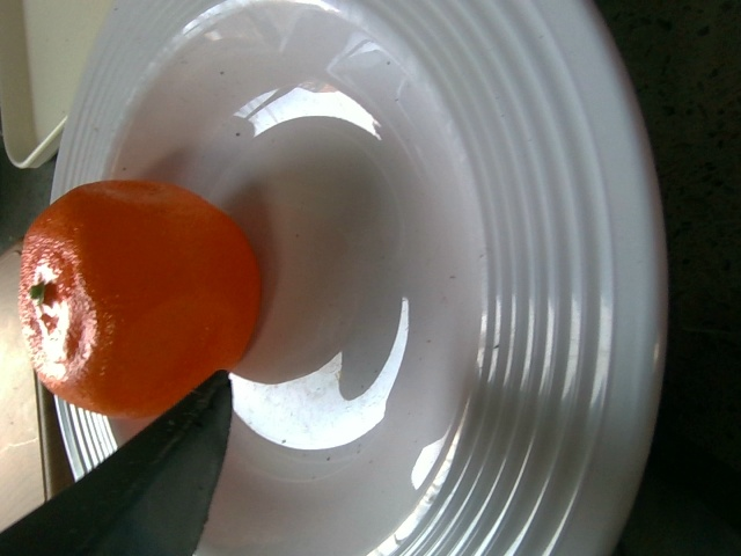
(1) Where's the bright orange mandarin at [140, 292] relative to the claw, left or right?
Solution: The bright orange mandarin at [140, 292]? left.
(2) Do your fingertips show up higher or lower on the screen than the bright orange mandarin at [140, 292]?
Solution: In the image, the fingertips appear lower than the bright orange mandarin at [140, 292].
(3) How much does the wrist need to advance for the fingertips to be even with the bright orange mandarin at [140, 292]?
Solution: 22mm in the pointing direction.
